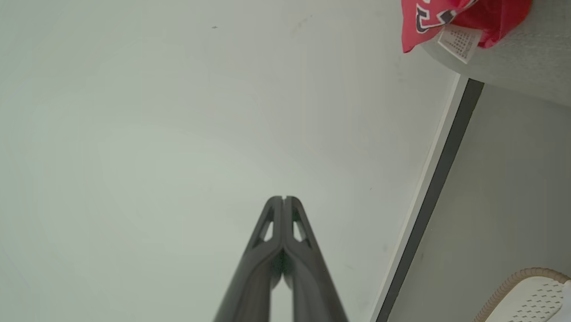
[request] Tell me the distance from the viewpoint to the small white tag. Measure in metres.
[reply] 0.193
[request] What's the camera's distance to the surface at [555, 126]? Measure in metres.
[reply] 0.461
